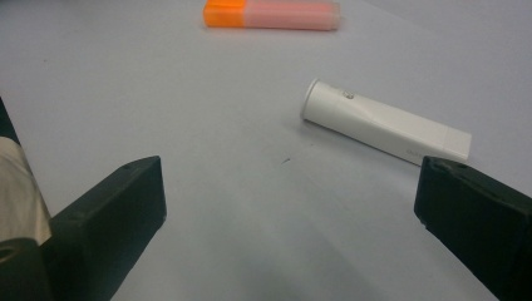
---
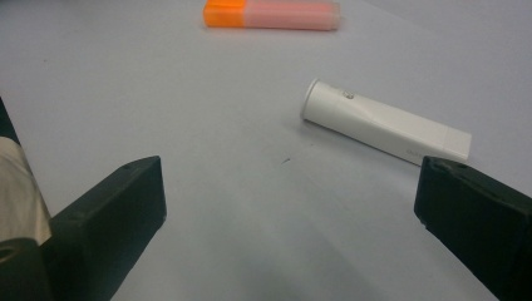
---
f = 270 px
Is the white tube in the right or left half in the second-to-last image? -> right
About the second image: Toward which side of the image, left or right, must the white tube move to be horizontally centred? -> left
